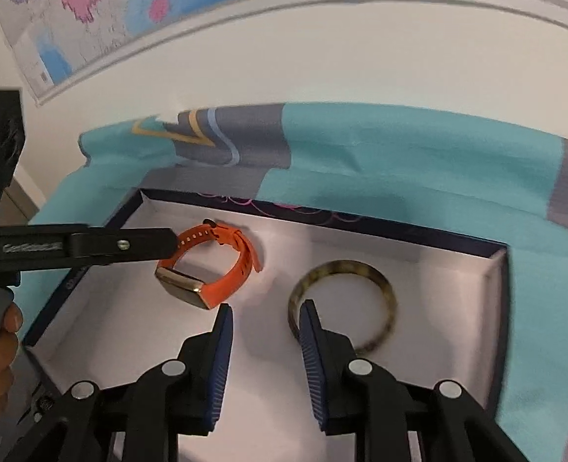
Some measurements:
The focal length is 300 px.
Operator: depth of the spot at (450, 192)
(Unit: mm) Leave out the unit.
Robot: 209
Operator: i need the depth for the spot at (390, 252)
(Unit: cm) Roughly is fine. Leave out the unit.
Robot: 18
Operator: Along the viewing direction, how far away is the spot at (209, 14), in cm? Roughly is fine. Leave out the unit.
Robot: 23
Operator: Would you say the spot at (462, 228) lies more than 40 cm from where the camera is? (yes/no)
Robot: No.
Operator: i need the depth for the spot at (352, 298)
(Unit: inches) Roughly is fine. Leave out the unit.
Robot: 7
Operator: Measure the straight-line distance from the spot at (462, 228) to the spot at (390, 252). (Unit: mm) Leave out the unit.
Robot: 58
